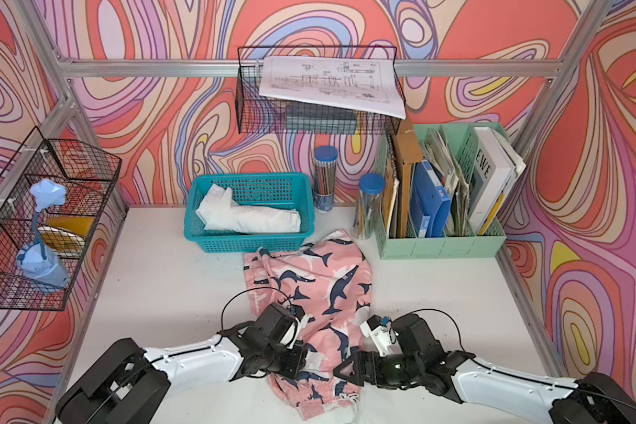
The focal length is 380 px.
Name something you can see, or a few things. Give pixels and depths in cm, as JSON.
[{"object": "black wire side basket", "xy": [39, 232], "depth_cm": 71.5}, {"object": "white folded cloth", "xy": [218, 210], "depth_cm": 111.7}, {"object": "blue lid pencil tube", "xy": [324, 172], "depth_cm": 110.9}, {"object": "yellow item in basket", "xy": [67, 236], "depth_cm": 71.9}, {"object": "stack of worn papers", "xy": [460, 219], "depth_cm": 101.9}, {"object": "teal plastic basket", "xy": [226, 212], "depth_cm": 112.1}]
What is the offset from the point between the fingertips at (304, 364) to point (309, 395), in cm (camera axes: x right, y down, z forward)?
1.0, 4.6, -6.4
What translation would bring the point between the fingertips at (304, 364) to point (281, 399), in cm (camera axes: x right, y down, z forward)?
-5.1, 6.2, -4.0
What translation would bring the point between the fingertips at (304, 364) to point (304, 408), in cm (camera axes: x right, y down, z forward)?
-0.2, 7.7, -5.4
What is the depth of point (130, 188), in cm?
120.6
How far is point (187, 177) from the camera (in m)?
1.186
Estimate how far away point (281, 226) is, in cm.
108.6
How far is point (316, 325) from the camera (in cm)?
94.9
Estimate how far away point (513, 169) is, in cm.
93.7
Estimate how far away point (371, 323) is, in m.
0.838
